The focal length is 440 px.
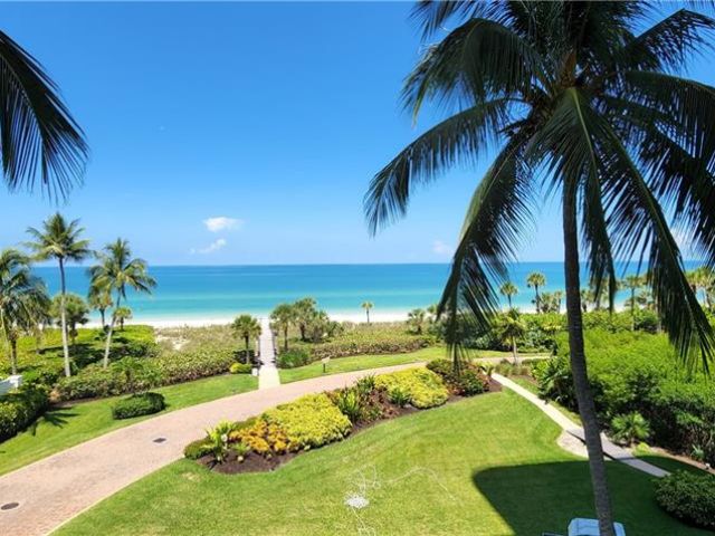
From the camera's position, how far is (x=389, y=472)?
39.1 feet

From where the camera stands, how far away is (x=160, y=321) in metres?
60.2

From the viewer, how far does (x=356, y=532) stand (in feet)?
29.9

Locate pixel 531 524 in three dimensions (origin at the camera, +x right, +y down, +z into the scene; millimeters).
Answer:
(3697, 5456, 9461)

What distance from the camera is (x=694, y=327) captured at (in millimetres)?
4172

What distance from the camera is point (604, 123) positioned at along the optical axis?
4.11m

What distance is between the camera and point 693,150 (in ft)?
15.1

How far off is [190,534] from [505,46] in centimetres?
1020

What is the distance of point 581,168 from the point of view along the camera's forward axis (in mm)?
3797

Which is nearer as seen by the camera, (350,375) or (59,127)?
(59,127)

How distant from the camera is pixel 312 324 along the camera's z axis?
34469mm

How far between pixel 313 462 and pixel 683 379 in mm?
10937

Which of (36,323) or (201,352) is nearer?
(36,323)

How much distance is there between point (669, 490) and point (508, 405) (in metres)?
7.26

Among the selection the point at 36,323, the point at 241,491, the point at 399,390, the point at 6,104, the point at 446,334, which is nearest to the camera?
the point at 6,104

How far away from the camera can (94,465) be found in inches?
489

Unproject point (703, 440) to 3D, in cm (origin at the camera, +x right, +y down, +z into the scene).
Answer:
(982, 490, 1262)

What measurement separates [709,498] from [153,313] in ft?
236

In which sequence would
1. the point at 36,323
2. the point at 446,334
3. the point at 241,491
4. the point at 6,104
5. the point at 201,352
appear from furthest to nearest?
the point at 201,352 > the point at 36,323 > the point at 241,491 > the point at 446,334 > the point at 6,104

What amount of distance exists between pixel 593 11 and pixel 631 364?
12528 mm

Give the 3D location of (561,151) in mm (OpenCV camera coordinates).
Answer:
(1818, -1041, 3965)

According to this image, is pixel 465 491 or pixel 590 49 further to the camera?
pixel 465 491

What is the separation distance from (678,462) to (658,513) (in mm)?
3808
